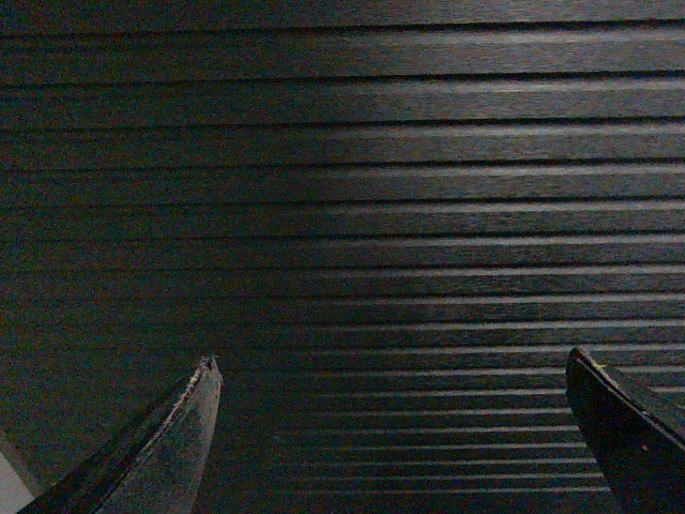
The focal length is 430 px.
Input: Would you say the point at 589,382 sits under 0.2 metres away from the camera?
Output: Yes
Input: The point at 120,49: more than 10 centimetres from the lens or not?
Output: Yes
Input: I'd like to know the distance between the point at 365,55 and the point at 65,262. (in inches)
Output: Approximately 8.9 inches
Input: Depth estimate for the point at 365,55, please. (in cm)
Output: Approximately 20.8 centimetres
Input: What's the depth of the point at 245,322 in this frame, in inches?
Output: Approximately 11.6 inches
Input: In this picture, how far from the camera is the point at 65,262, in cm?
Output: Approximately 27.3 centimetres
